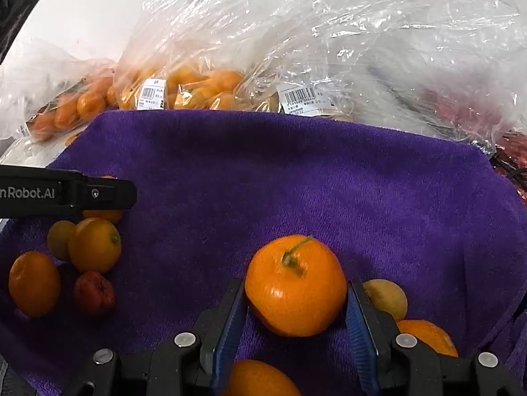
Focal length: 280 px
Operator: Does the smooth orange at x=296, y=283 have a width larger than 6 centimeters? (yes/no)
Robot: No
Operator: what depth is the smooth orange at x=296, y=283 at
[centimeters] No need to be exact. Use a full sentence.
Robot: The distance between the lens and the smooth orange at x=296, y=283 is 10 centimeters.
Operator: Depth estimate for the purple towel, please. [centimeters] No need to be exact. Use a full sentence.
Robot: The purple towel sits 17 centimeters from the camera.
